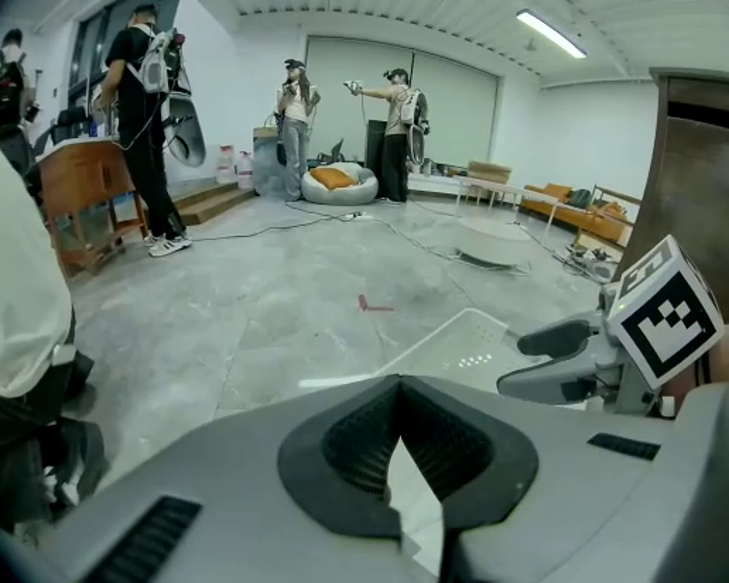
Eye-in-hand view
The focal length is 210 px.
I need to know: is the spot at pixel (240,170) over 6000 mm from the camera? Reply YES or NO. NO.
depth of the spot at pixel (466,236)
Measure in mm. 1134 mm.
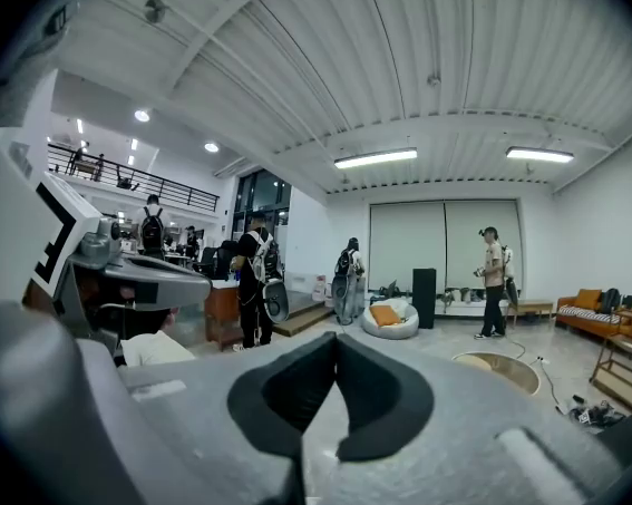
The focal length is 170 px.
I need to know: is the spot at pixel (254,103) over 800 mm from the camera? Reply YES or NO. YES.
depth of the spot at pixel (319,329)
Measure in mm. 2667 mm.
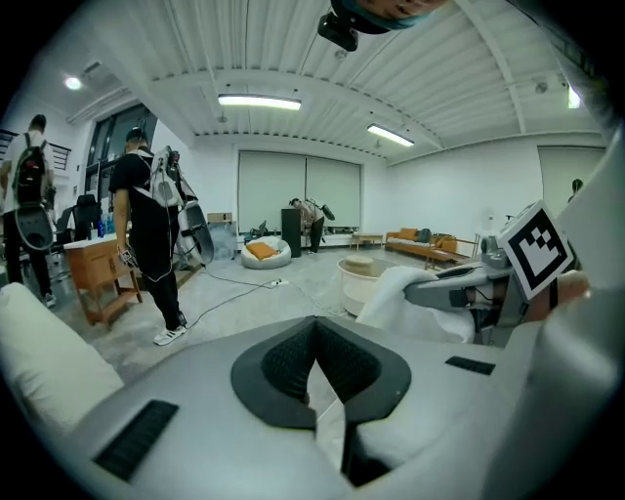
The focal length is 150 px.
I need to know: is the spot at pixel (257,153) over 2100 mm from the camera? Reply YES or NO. YES.
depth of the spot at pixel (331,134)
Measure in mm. 3068 mm.
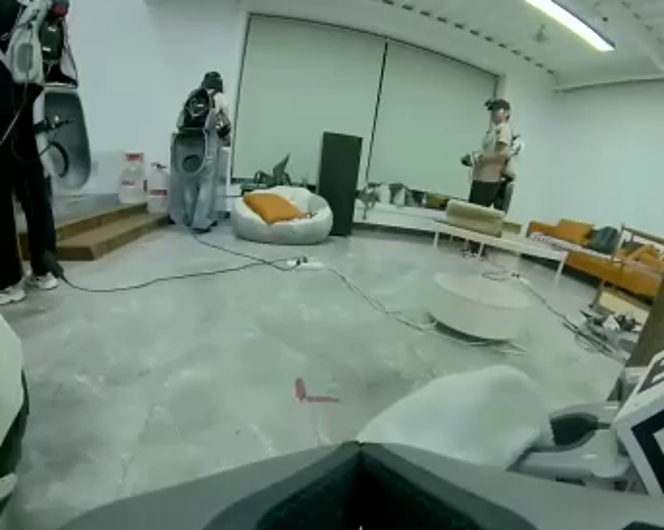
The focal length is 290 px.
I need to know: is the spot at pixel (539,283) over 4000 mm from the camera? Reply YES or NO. NO.
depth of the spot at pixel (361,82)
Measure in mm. 3509 mm.
